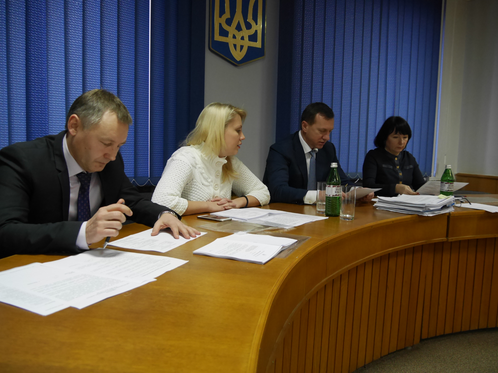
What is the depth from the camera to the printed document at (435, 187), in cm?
231.5
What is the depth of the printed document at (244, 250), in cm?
121.2
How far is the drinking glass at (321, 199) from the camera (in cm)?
191.7
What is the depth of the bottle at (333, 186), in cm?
182.7
